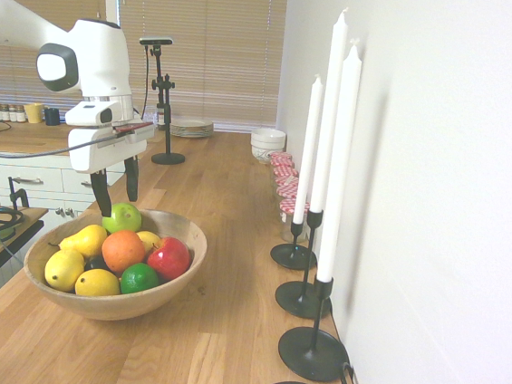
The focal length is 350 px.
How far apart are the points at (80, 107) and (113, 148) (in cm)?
9.1
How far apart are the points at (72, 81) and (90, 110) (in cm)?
7.4
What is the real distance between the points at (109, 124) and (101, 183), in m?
0.11
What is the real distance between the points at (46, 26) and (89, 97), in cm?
26.1
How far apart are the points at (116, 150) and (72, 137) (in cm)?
9.0
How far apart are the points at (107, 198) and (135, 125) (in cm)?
16.0
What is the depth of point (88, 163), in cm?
57.9
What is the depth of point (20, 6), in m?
0.71
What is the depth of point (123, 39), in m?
0.61
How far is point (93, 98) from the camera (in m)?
0.61
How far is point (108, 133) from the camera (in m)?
0.62
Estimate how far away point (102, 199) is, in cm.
64.5
